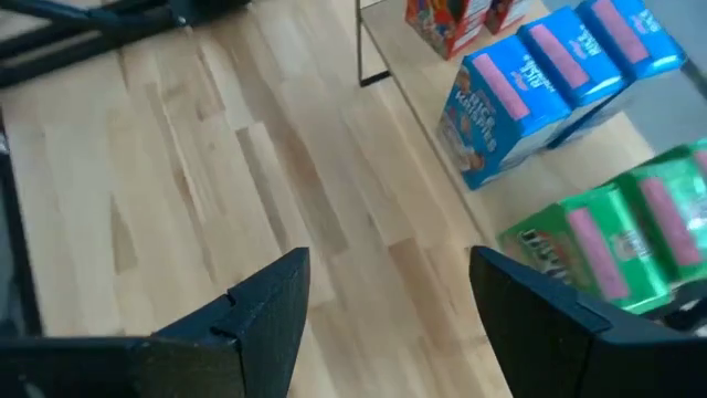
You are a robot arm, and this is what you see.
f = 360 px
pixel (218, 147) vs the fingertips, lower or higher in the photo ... Higher.
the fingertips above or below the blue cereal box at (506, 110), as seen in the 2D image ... Below.
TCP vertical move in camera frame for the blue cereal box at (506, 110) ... Up.
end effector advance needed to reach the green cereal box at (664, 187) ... 4.4 inches.
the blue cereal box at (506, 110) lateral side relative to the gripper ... Right.
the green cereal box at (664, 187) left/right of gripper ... Right.
